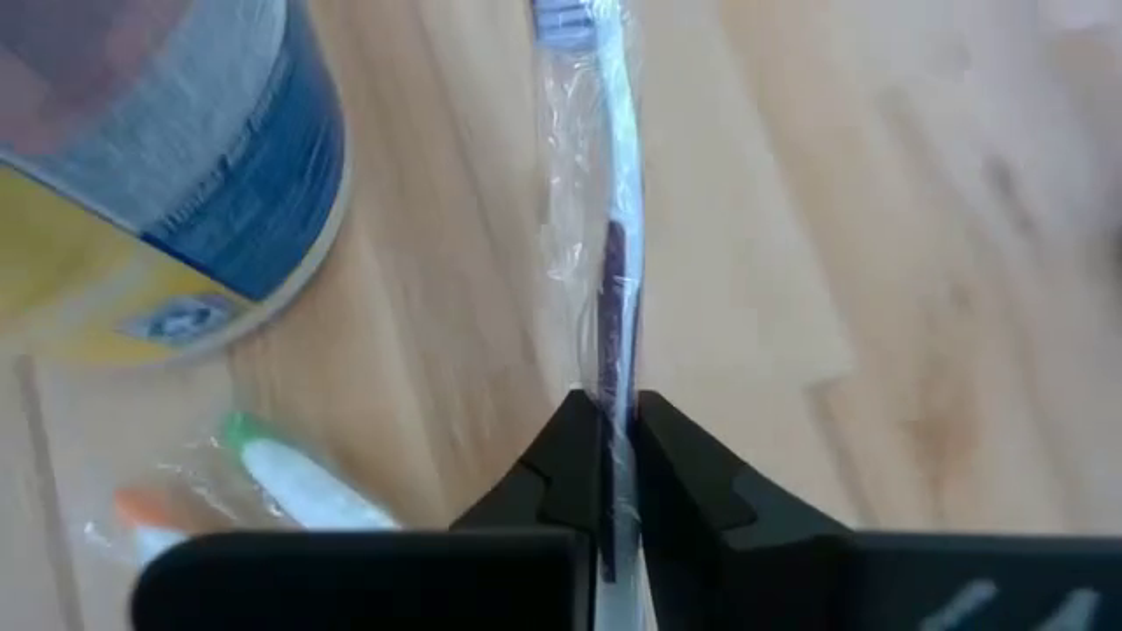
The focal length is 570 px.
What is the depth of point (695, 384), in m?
0.17
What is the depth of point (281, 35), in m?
0.10
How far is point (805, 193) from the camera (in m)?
0.18
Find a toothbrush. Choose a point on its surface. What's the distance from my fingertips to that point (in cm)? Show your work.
Where the fingertips would meet: pixel (616, 413), depth ≈ 10.9 cm
Toothbrush: pixel (321, 502), depth ≈ 14.2 cm
Forward = object depth − fingertip depth = 14.2 − 10.9 = 3.3 cm
Right of the fingertips ≈ -7.0 cm
Down from the fingertips ≈ 2.8 cm
Total distance = √(forward² + right² + down²) = √(3.3² + (-7.0)² + 2.8²) = 8.2 cm
